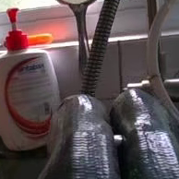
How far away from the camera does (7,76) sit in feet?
1.57

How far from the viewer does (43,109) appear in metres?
0.50

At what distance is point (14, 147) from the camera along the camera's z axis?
1.647ft

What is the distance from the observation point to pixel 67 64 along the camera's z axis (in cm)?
53.2

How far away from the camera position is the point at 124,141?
74 mm

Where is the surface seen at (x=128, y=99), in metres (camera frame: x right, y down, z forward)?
(0.009, 0.002, 0.089)

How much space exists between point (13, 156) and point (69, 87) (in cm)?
12.5

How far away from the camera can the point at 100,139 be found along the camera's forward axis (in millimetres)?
70

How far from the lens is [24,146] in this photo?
499mm

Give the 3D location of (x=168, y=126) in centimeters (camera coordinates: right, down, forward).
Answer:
(1.6, 0.8, 7.7)

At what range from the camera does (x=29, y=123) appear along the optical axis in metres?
0.49

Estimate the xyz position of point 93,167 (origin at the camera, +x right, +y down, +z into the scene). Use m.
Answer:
(0.001, 0.013, 0.063)

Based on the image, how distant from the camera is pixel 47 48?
538 millimetres
